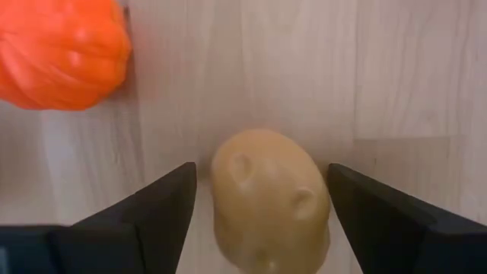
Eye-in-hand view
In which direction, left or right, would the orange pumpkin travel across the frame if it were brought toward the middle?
Right
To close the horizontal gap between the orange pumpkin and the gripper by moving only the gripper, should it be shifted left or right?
Left
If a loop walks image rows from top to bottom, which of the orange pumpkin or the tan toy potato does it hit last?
The tan toy potato
